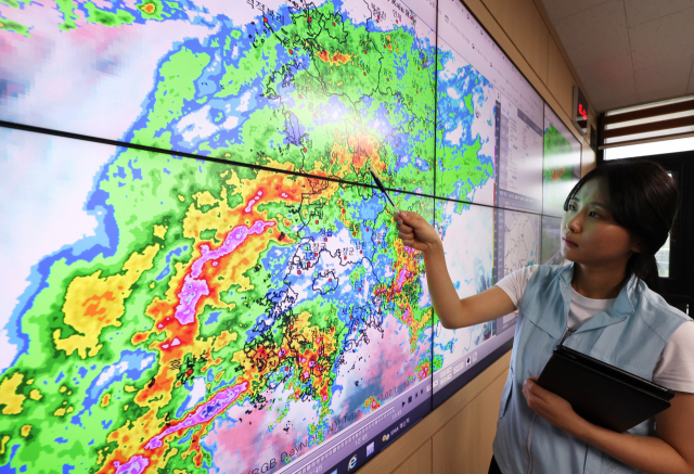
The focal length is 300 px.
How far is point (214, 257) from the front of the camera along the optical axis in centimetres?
55

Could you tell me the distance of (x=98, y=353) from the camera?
0.43 meters

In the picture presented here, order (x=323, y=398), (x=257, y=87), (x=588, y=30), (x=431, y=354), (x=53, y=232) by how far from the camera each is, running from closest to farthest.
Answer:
(x=53, y=232) < (x=257, y=87) < (x=323, y=398) < (x=431, y=354) < (x=588, y=30)

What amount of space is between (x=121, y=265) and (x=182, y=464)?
37cm

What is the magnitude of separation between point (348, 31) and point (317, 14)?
0.11 metres

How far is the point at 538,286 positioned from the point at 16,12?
1317 millimetres

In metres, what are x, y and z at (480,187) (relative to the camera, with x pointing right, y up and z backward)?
(0.64, 0.24, -1.44)

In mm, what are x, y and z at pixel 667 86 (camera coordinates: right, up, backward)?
(3601, 1694, -3377)

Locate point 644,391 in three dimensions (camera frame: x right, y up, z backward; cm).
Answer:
(61, -32, -62)

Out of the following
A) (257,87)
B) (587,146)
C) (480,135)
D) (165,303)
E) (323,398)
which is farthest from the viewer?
(587,146)

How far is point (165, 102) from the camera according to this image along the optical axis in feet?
1.63

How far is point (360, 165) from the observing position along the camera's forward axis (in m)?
0.86

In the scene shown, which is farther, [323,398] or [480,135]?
[480,135]

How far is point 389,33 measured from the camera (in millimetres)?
936

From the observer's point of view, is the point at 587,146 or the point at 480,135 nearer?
the point at 480,135

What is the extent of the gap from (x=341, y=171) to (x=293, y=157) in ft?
0.52

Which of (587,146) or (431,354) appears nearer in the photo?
(431,354)

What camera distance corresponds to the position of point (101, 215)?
1.43ft

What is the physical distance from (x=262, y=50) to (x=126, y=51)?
26cm

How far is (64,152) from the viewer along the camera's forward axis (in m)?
0.41

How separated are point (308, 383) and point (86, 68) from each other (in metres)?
0.72

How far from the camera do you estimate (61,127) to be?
1.32ft

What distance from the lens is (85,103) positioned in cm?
42
